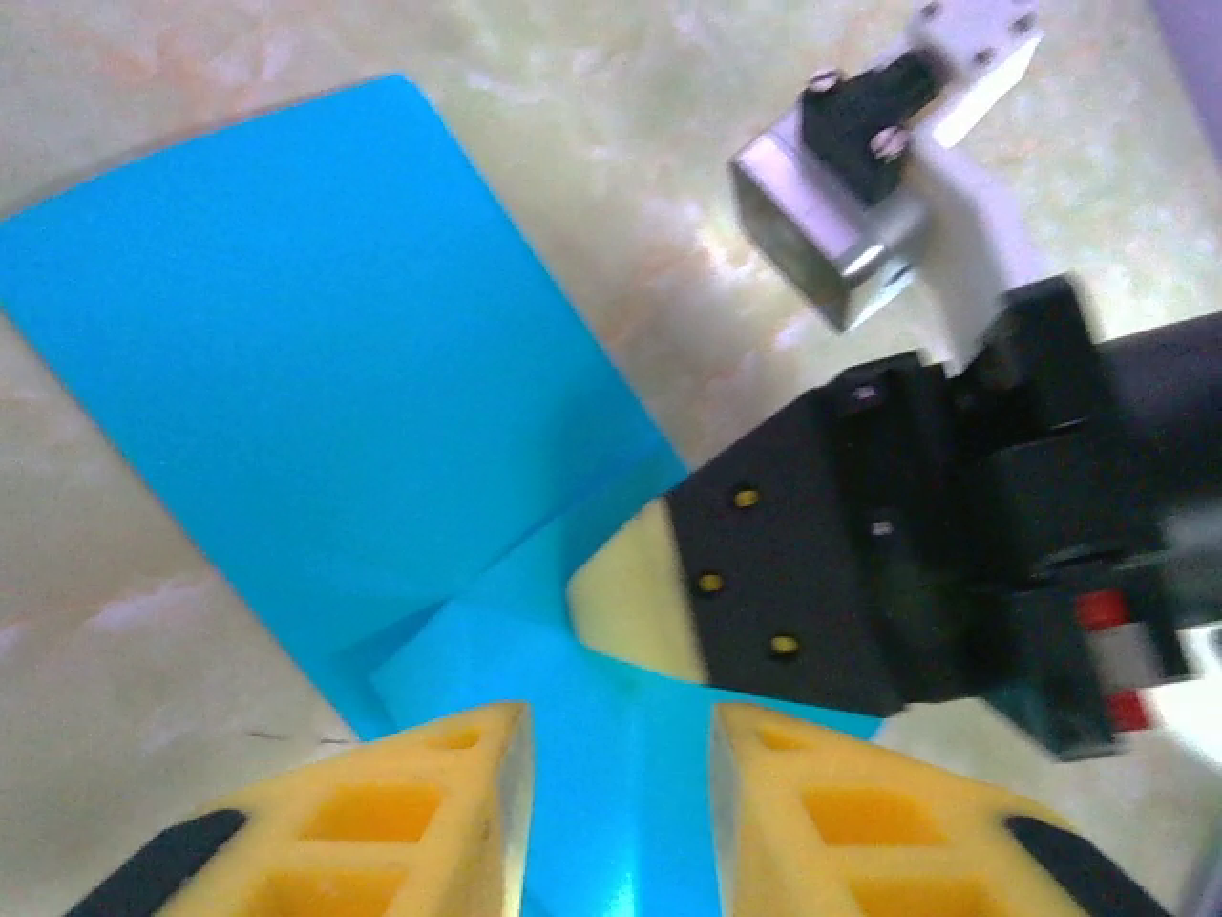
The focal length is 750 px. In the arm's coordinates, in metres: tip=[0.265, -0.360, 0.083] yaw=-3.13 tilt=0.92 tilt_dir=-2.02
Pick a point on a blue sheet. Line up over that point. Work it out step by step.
Blue sheet: at (294, 306)
Going straight down, the gripper lands at: (447, 684)
Offset right in the picture ≈ -0.039 m
Offset up in the picture ≈ 0.074 m
Picture right, in the arm's axes = (cos(yaw), sin(yaw)) = (cos(-3.13), sin(-3.13)) = (-1.000, -0.012)
Picture up, in the arm's axes = (-sin(yaw), cos(yaw)) = (0.012, -1.000)
Move = offset right × picture right + offset up × picture up = -0.039 × (-1.000, -0.012) + 0.074 × (0.012, -1.000) = (0.040, -0.074) m
New position = tip + move = (0.265, -0.360) + (0.040, -0.074) = (0.305, -0.434) m
Length of the move = √(0.040² + (-0.074)²) = 0.084 m
Already lined up (within 0.02 m)? 0.084 ≥ 0.02, so no
